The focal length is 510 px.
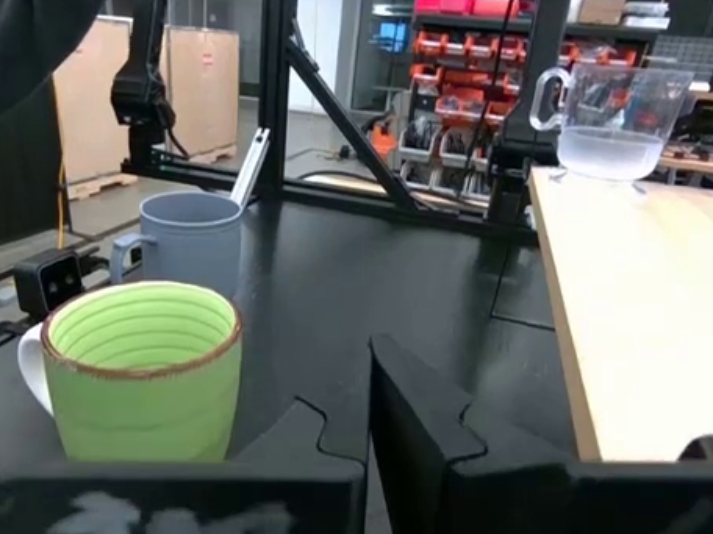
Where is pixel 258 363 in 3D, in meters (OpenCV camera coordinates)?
(-0.082, 0.080, 0.419)

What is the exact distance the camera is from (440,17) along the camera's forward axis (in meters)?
1.845

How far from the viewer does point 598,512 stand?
0.037 meters

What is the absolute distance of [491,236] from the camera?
0.760 meters

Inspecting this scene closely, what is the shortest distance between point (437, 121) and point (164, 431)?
6.477 ft

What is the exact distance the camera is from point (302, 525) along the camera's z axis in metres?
0.036

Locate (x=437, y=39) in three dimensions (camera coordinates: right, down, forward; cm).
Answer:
(29.1, -83.3, 188.7)

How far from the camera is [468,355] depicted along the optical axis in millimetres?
458

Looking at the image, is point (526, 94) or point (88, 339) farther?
point (526, 94)

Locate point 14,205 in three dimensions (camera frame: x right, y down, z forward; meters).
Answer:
(-1.643, -0.298, 2.311)

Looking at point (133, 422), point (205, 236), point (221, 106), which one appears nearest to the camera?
point (133, 422)

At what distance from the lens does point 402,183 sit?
82.8cm

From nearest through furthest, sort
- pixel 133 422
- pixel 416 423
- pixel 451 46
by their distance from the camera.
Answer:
pixel 416 423
pixel 133 422
pixel 451 46

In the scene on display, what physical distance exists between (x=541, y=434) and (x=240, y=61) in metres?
3.695

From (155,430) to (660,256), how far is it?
28.9cm

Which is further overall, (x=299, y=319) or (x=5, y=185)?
(x=5, y=185)

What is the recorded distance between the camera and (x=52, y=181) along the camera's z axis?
2.470m

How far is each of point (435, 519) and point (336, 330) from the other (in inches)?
16.41

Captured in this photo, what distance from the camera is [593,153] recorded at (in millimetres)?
422

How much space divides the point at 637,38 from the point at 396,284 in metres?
1.522

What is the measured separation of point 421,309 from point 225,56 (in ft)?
11.263

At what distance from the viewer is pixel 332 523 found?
1.43 inches

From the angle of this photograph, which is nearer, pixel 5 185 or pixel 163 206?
pixel 163 206
